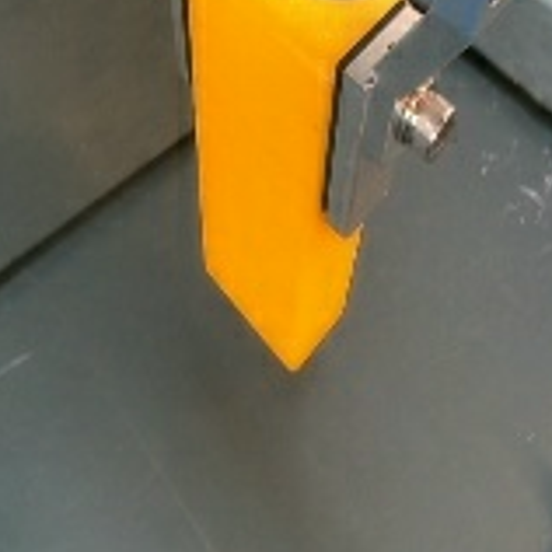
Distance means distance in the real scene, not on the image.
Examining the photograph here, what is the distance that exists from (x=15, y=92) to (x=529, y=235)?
0.243 m

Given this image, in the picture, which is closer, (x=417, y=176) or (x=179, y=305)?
(x=179, y=305)

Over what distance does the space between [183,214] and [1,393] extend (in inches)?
3.79

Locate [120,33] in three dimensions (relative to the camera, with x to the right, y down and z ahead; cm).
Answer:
(-7.1, -8.4, 24.2)

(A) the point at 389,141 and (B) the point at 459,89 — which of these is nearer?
(A) the point at 389,141

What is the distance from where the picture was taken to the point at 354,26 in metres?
0.112

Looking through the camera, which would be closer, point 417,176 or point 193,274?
point 193,274

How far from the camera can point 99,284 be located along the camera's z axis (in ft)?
0.770

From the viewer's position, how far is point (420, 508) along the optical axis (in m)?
0.210

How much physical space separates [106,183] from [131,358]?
0.064m

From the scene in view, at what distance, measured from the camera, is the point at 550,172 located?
0.964 feet

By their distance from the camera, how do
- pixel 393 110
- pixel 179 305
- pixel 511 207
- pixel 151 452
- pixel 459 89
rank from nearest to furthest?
pixel 393 110 → pixel 151 452 → pixel 179 305 → pixel 511 207 → pixel 459 89

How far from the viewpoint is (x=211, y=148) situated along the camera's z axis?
0.507 feet

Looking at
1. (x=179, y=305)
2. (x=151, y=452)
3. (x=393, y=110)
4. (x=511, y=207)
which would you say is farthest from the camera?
(x=511, y=207)

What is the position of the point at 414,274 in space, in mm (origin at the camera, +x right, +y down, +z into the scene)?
(64, -1, 256)

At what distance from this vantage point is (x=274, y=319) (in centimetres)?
18.2

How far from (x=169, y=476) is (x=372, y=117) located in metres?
0.138

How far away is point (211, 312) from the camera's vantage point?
23.5cm

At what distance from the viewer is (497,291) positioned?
0.843ft

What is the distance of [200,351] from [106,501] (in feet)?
0.185

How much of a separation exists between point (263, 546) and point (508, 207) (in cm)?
17.7

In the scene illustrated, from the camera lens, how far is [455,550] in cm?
20.5

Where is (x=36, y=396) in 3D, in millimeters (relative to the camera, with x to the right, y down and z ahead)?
(-93, 35, 211)
